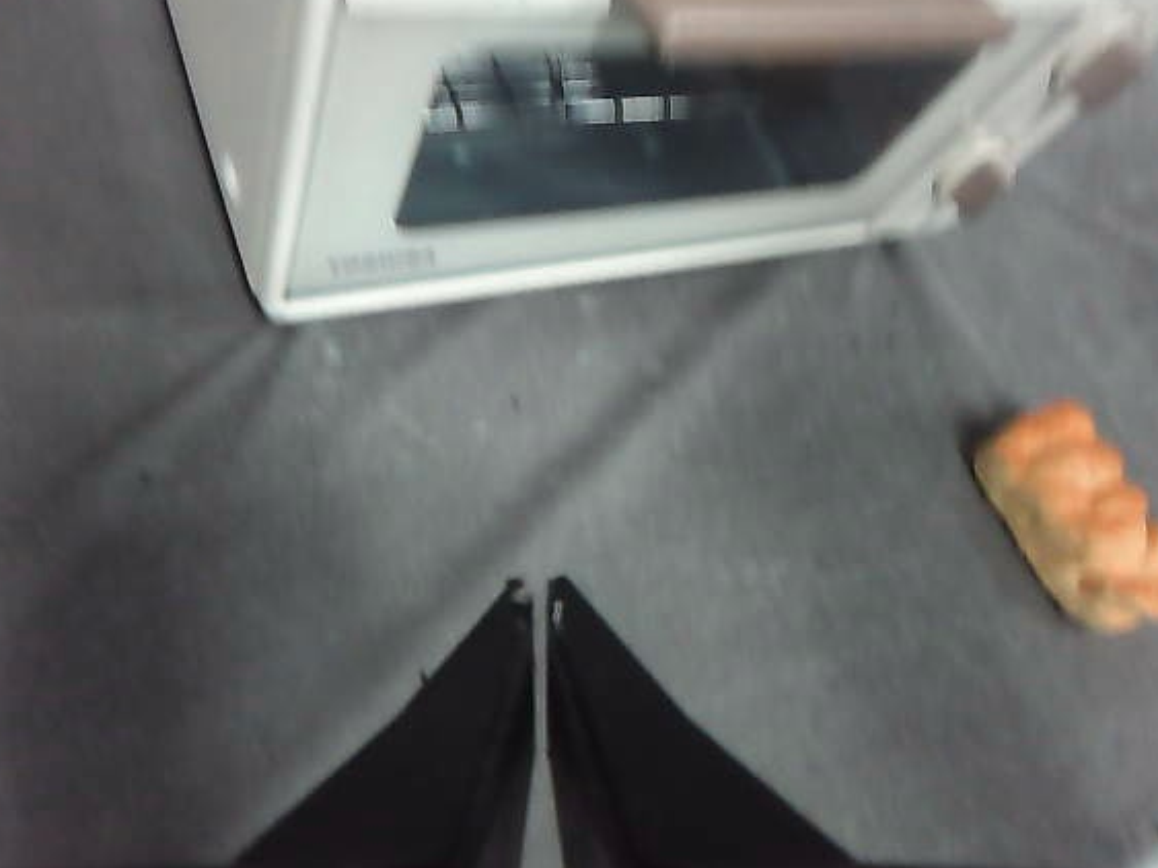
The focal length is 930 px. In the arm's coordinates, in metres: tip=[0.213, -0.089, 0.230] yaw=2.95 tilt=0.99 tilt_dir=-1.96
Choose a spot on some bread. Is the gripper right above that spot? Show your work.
Bread: at (1109, 562)
Spot straight below the gripper: (360, 832)
Offset right in the image ~ 0.301 m
Offset up in the image ~ 0.111 m
Image right, in the arm's axes = (cos(yaw), sin(yaw)) = (cos(2.95), sin(2.95)) = (-0.982, 0.190)
Image up, in the arm's axes = (-sin(yaw), cos(yaw)) = (-0.190, -0.982)
Move = offset right * image right + offset up * image up = 0.301 * (-0.982, 0.190) + 0.111 * (-0.190, -0.982) = (-0.317, -0.052) m
New position = tip + move = (0.213, -0.089) + (-0.317, -0.052) = (-0.104, -0.141) m
Distance to move = sqrt((-0.317)**2 + (-0.052)**2) = 0.321 m
Lined up (within 0.02 m)? 0.321 >= 0.02, so no
